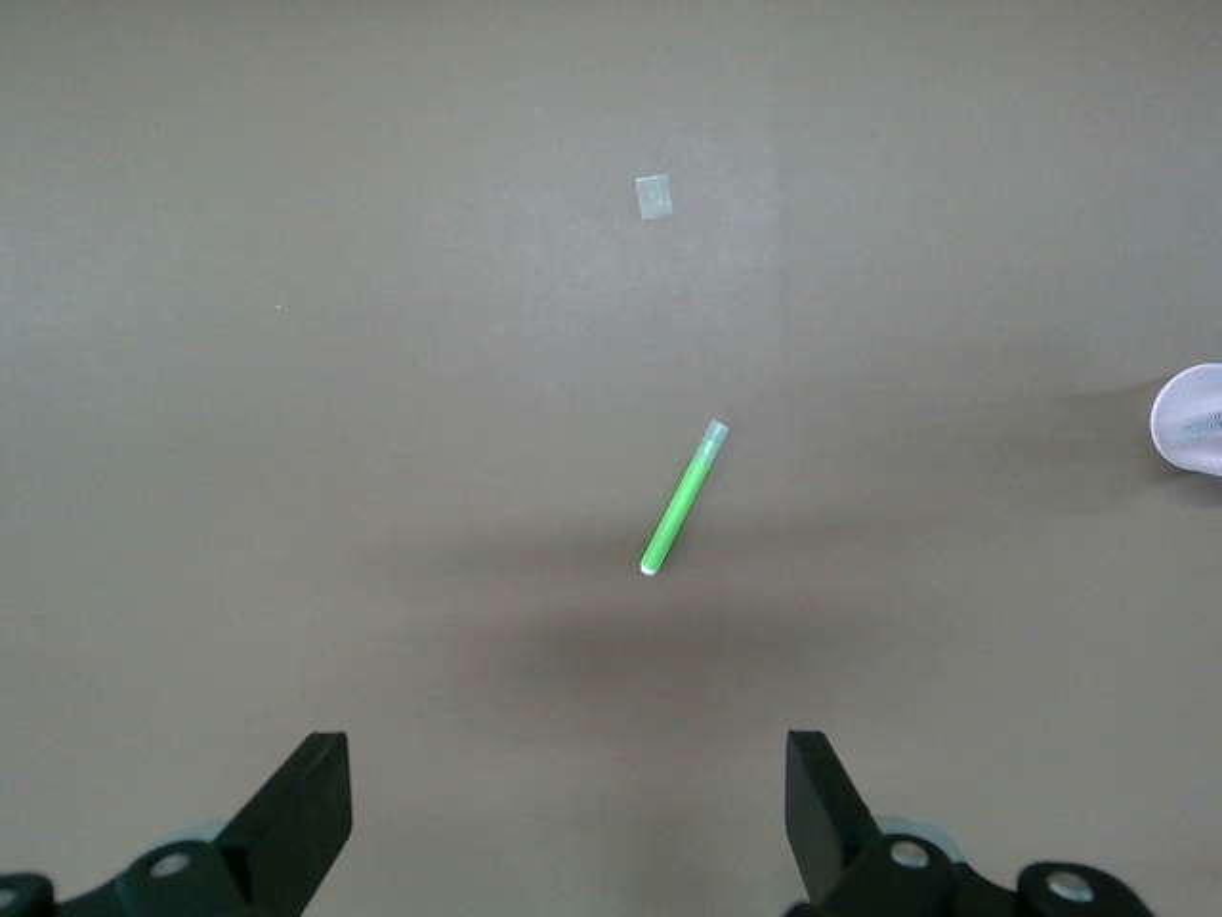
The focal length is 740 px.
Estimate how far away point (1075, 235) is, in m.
0.537
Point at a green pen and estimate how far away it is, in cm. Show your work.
Position in the image: (684, 495)
Edges: (645, 573), (721, 423)
Apparent size = √((721 - 645)² + (573 - 423)²) = 168 px
Actual size ≈ 13.1 cm
Depth = focal length × actual size / apparent size = 740 × 13.1 / 168 = 57.7 cm
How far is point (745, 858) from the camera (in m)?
0.620
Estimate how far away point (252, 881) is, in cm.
11.3
